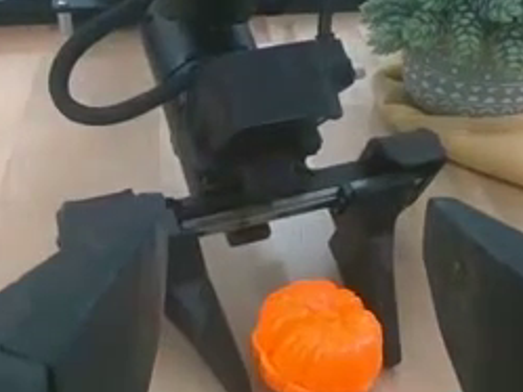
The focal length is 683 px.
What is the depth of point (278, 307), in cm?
27.4
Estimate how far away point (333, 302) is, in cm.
27.5
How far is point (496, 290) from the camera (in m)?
0.084
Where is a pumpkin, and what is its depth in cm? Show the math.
Position in the image: (316, 344)
Endpoints: (251, 344), (383, 344)
Size in the image = 383 − 251 = 132 px
Physical size ≈ 5.2 cm
Depth = focal length × physical size / size in the image = 683 × 5.2 / 132 = 26.9 cm
